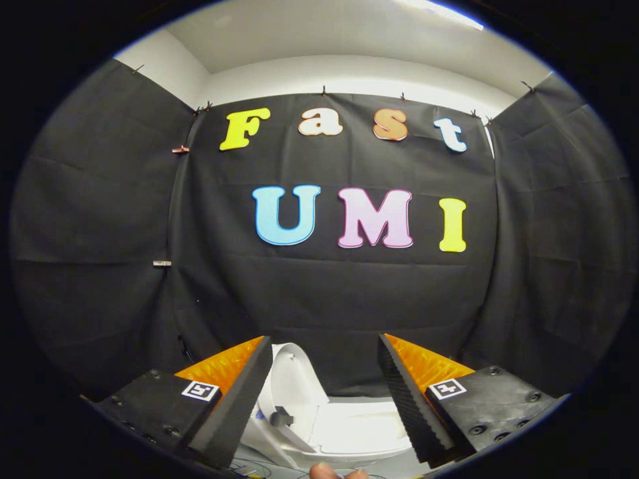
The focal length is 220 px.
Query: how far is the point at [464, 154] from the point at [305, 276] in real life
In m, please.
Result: 1.244
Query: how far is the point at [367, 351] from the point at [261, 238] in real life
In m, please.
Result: 0.850
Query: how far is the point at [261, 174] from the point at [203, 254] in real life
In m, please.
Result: 0.569
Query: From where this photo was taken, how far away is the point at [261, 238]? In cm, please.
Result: 103.1
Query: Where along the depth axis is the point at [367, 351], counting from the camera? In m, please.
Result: 0.964
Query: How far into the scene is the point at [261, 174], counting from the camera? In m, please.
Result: 1.083
